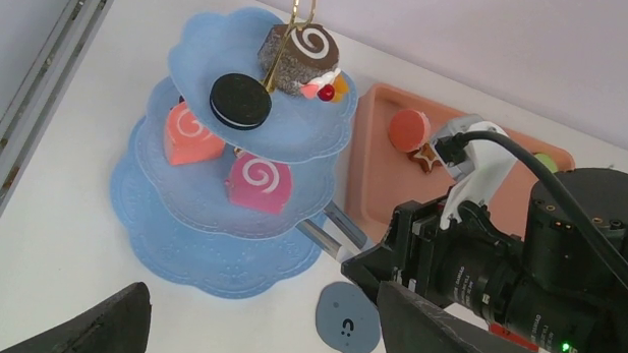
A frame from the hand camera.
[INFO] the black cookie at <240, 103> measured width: 46 millimetres.
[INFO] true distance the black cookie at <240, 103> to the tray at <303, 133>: 55 millimetres.
